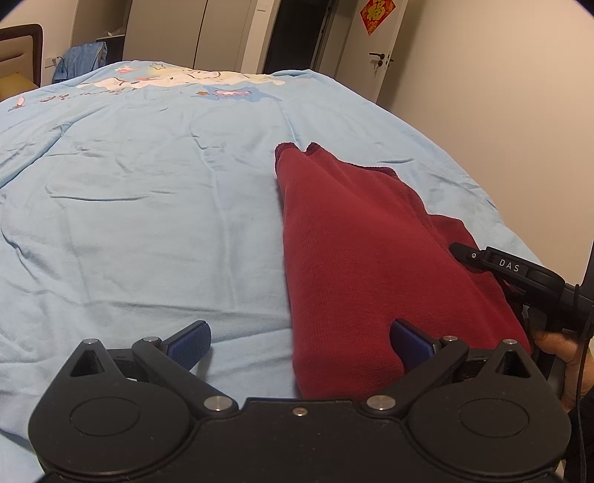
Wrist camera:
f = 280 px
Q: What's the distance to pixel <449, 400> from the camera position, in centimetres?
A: About 5.6 centimetres
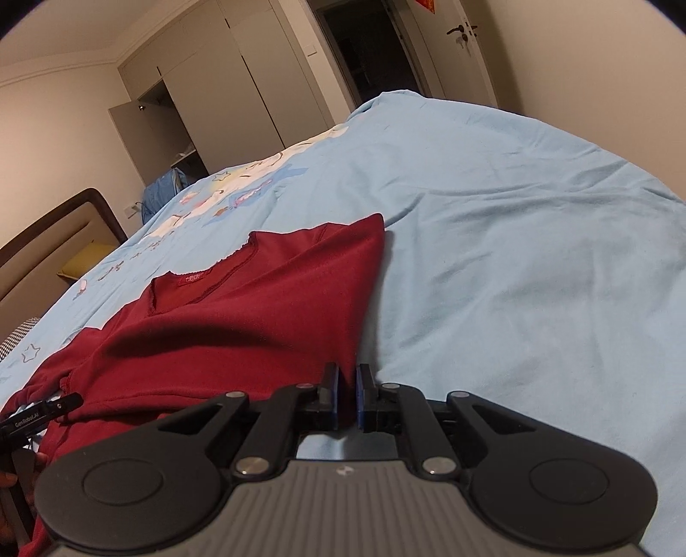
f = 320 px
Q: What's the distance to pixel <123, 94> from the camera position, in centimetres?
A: About 216.9 centimetres
